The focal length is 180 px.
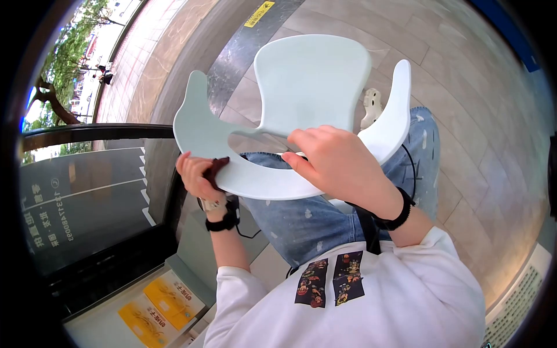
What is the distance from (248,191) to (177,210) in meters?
1.59

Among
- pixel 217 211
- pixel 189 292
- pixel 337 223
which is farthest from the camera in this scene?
pixel 189 292

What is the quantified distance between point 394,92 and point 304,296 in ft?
1.24

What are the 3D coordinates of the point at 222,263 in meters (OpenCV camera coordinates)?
(-0.156, 0.193, 0.349)

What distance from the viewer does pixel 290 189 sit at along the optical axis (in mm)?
246

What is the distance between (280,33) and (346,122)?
971 mm

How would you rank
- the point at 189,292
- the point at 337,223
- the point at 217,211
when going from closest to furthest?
the point at 217,211 → the point at 337,223 → the point at 189,292

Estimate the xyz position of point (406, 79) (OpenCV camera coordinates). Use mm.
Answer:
(192, -165, 219)

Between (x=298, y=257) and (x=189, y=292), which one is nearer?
(x=298, y=257)

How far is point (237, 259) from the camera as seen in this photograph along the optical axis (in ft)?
1.16

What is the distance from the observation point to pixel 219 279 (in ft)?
1.05

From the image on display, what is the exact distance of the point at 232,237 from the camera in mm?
347

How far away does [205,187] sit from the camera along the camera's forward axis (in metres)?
0.25

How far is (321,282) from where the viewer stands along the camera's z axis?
26.0 centimetres

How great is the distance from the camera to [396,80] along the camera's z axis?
0.816 ft

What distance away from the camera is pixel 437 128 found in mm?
384

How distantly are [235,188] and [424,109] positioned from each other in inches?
23.31

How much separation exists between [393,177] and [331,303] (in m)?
0.34

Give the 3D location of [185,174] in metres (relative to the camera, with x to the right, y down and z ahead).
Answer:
(-0.174, -0.006, 0.257)

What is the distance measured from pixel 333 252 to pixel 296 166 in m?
0.28

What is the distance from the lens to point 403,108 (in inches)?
8.54

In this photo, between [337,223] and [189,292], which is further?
[189,292]
